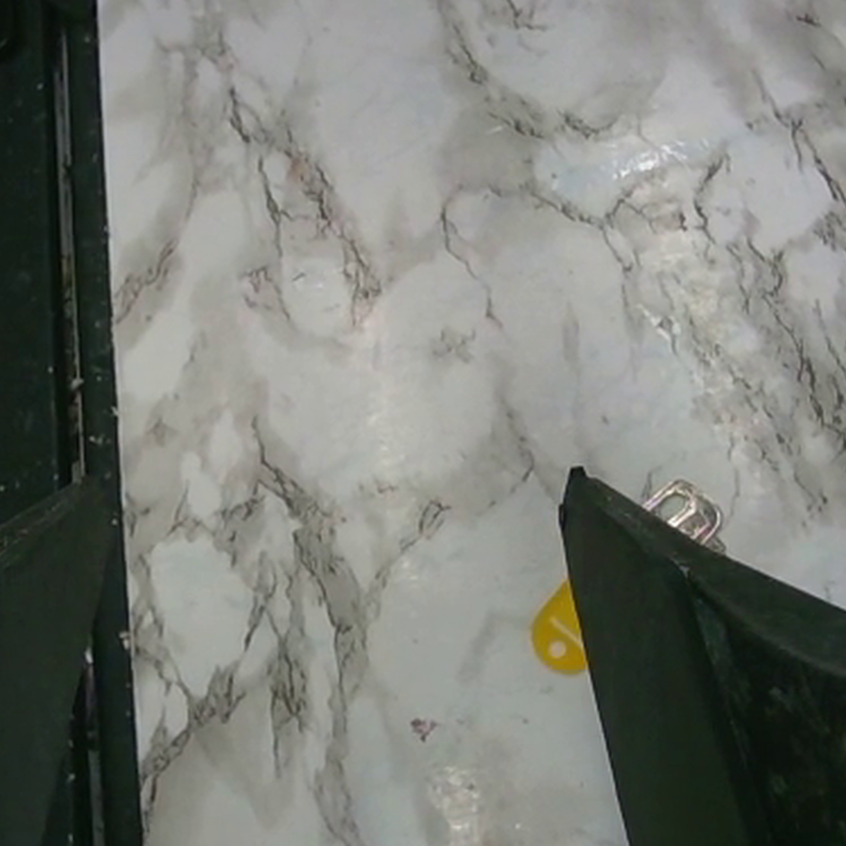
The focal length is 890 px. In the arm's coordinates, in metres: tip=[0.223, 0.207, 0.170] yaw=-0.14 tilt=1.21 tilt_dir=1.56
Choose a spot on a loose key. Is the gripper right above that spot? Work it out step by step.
Loose key: pixel (557, 627)
Spot straight below the gripper: (501, 585)
Gap right in the picture ~ 0.017 m
Gap up in the picture ~ -0.014 m
Picture right, in the arm's axes = (cos(yaw), sin(yaw)) = (cos(-0.14), sin(-0.14)) = (0.990, -0.140)
Picture up, in the arm's axes = (-sin(yaw), cos(yaw)) = (0.140, 0.990)
Move = gap right * picture right + gap up * picture up = 0.017 * (0.990, -0.140) + (-0.014) * (0.140, 0.990) = (0.015, -0.016) m
Goal = tip + move = (0.223, 0.207) + (0.015, -0.016) = (0.238, 0.191) m
Distance to move = sqrt(0.015**2 + (-0.016)**2) = 0.022 m
Lined up (within 0.02 m)? 0.022 >= 0.02, so no
